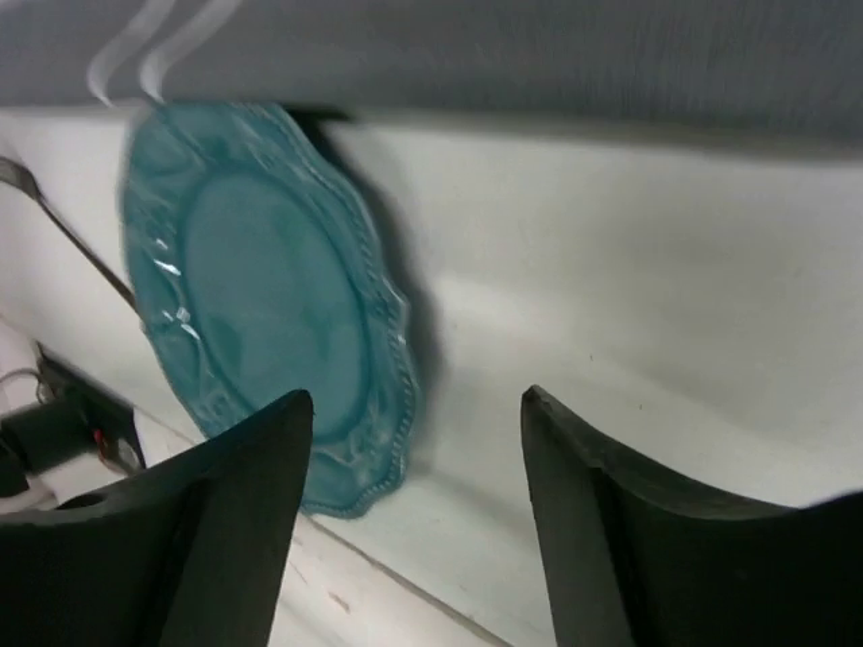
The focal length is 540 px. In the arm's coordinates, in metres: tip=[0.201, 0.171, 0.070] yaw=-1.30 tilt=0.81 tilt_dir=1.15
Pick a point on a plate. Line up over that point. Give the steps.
Plate: pixel (267, 297)
Where the gripper would land: (505, 341)
Offset right in the picture ≈ -0.122 m
Offset up in the picture ≈ -0.008 m (as if seen from straight overhead; perspective puts the point's pixel above the landing spot)
Picture right, in the arm's axes = (cos(yaw), sin(yaw)) = (cos(-1.30), sin(-1.30)) = (0.267, -0.964)
Picture up, in the arm's axes = (-sin(yaw), cos(yaw)) = (0.964, 0.267)
Move = offset right × picture right + offset up × picture up = -0.122 × (0.267, -0.964) + (-0.008) × (0.964, 0.267) = (-0.040, 0.115) m
New position = tip + move = (0.201, 0.171) + (-0.040, 0.115) = (0.161, 0.286) m
Length of the move = √((-0.040)² + 0.115²) = 0.122 m
Lined up before moving (within 0.02 m)? 0.122 ≥ 0.02, so no
